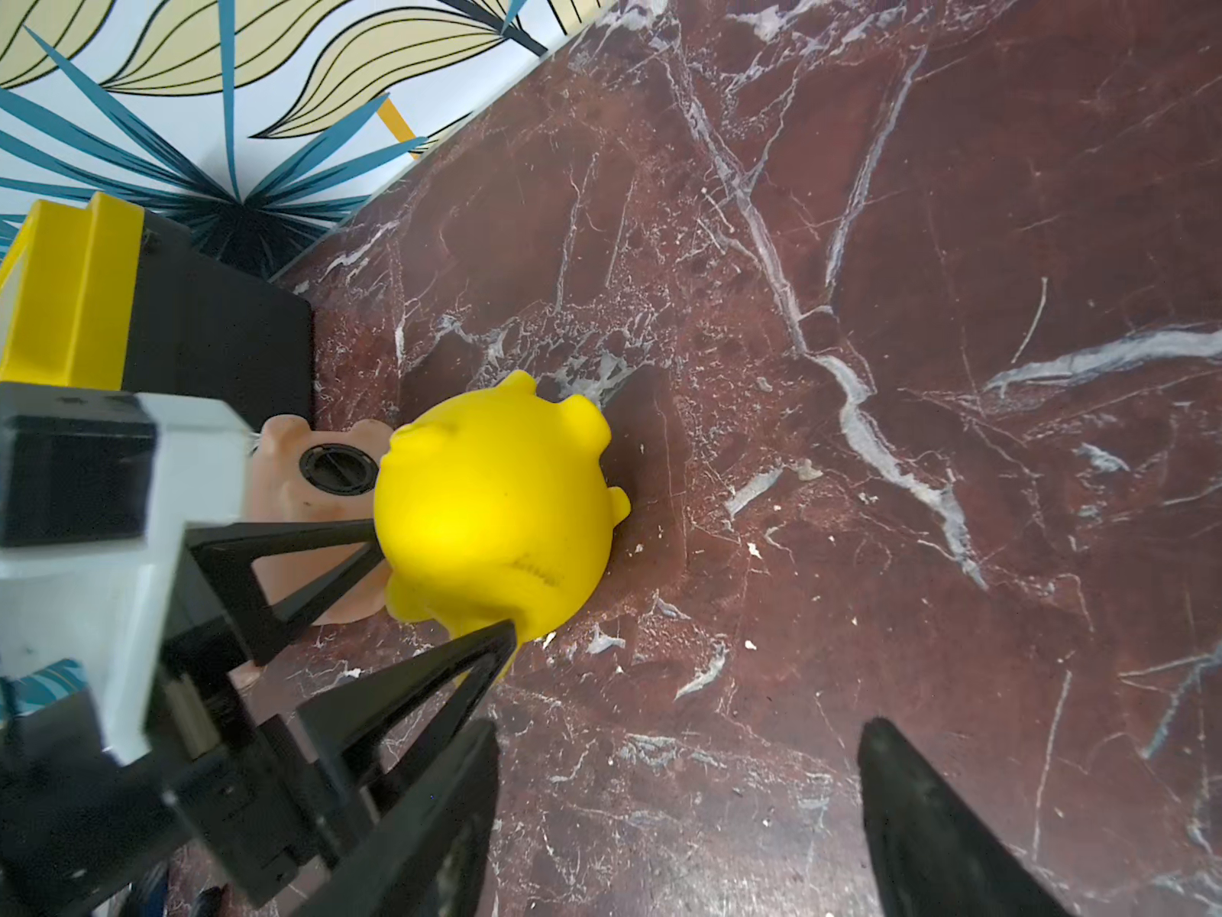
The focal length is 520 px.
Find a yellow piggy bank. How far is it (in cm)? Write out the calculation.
Location: (500, 510)
Opposite edges: (381, 462), (607, 556)
Apparent size = √((607 - 381)² + (556 - 462)²) = 245 px
Physical size ≈ 10.3 cm
Distance from the camera = focal length · physical size / apparent size = 520 · 10.3 / 245 = 21.9 cm
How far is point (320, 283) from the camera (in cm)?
51.9
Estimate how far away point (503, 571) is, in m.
0.211
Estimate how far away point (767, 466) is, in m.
0.250
